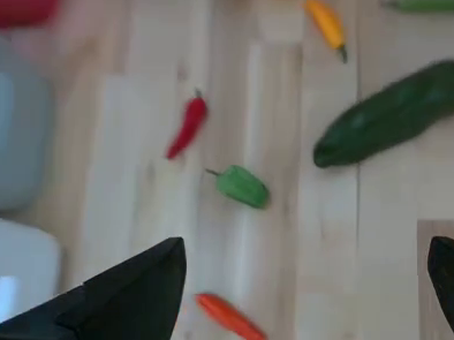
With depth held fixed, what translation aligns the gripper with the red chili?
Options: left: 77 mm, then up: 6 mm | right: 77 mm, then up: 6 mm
left: 77 mm, then up: 6 mm
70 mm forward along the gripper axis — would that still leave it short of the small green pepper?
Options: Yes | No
Yes
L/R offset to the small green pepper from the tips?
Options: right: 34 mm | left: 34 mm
left: 34 mm
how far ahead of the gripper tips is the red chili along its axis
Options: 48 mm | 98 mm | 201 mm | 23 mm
201 mm
